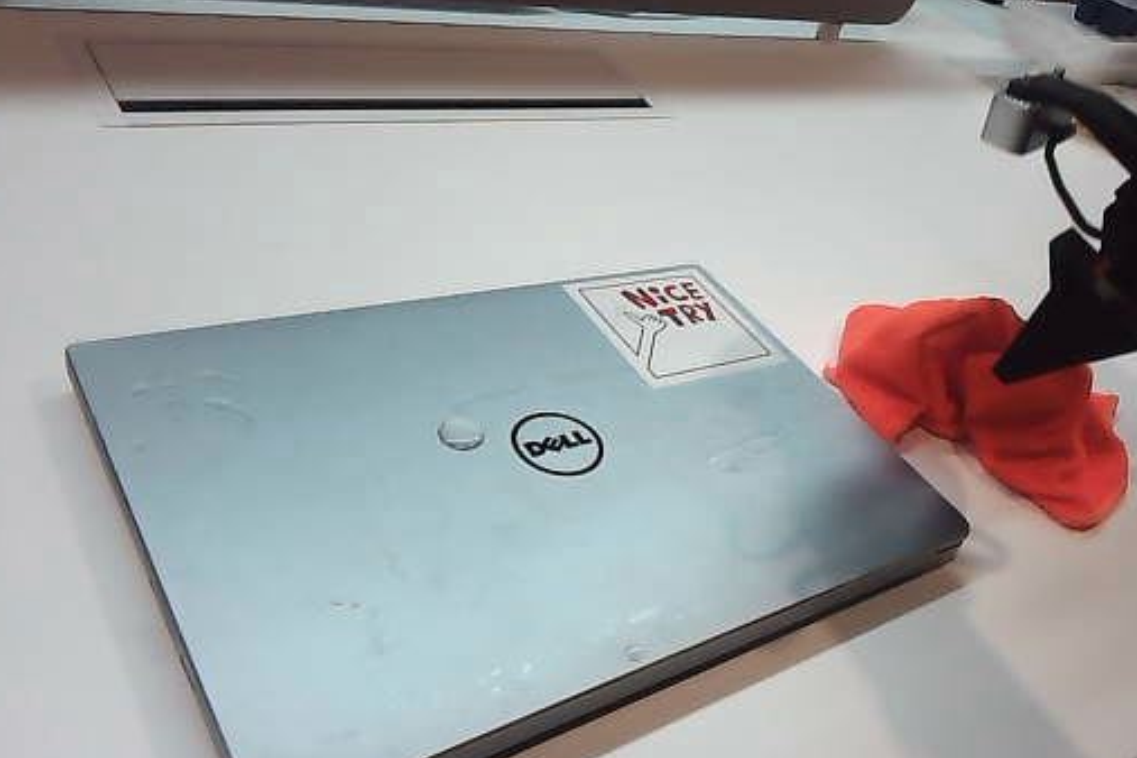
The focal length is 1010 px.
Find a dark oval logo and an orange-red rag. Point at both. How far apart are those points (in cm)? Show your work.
Dark oval logo: at (559, 445), depth ≈ 44.2 cm
Orange-red rag: at (913, 364), depth ≈ 55.8 cm
Difference in the image plane ≈ 18.6 cm
Depth difference = 55.8 − 44.2 = 11.6 cm
Total distance = √(difference in the image plane² + depth difference²) = √(18.6² + 11.6²) = 21.9 cm
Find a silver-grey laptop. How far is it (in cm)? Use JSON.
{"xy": [440, 528], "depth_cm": 38.8}
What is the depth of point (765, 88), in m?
0.911
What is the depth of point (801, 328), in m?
0.609
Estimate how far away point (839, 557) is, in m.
0.435
